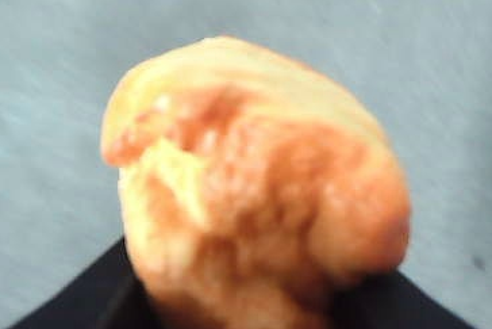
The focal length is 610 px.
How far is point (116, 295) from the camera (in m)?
0.087
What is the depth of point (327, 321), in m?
0.090
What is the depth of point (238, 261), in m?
0.080
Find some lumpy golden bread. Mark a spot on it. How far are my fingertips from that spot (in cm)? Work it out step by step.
Where the fingertips would meet: pixel (241, 225), depth ≈ 12.3 cm
Lumpy golden bread: pixel (253, 211), depth ≈ 7.9 cm
Ahead = object depth - fingertip depth = 7.9 - 12.3 = -4.4 cm
Right of the fingertips ≈ 0.1 cm
Down from the fingertips ≈ -1.3 cm
Straight-line distance = sqrt(ahead^2 + right^2 + down^2) = sqrt((-4.4)^2 + 0.1^2 + (-1.3)^2) = 4.6 cm
